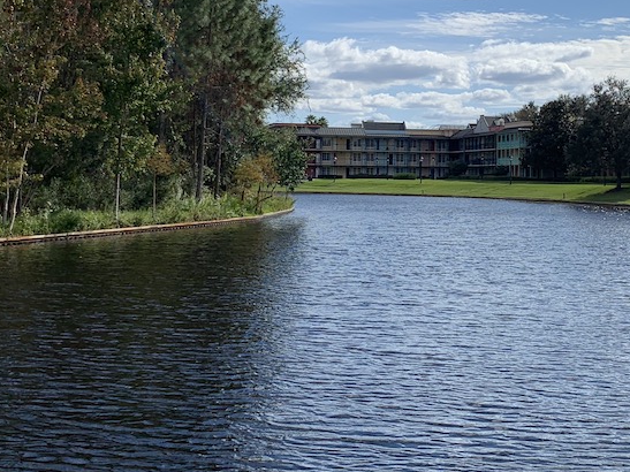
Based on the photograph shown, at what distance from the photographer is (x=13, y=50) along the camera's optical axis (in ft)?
120

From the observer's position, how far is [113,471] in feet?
33.9

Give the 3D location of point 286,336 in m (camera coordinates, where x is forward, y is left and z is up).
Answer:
(17.81, 0.51, -1.86)

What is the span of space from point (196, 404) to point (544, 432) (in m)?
4.66

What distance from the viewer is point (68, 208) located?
4095 centimetres

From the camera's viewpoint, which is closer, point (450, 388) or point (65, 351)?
point (450, 388)

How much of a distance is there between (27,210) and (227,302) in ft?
67.6

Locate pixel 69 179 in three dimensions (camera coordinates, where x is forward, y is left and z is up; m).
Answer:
(43.33, 11.03, 2.67)

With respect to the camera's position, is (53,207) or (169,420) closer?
(169,420)

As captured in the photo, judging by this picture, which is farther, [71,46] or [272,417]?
[71,46]

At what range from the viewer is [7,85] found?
3584 centimetres

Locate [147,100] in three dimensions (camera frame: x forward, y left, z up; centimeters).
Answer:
(4133, 729, 600)

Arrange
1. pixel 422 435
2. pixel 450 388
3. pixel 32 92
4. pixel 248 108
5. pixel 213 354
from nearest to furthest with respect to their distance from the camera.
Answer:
pixel 422 435
pixel 450 388
pixel 213 354
pixel 32 92
pixel 248 108

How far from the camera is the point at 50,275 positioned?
2617cm

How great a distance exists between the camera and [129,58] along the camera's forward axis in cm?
4062

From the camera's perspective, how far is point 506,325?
19.0 m

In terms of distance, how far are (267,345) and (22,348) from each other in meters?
4.09

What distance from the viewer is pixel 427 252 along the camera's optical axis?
116 feet

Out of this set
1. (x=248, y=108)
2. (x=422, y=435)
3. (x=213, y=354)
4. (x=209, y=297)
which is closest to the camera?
(x=422, y=435)

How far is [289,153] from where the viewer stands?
6980cm

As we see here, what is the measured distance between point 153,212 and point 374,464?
119ft

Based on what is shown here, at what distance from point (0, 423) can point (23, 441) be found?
0.88m

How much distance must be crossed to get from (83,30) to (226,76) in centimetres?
1185
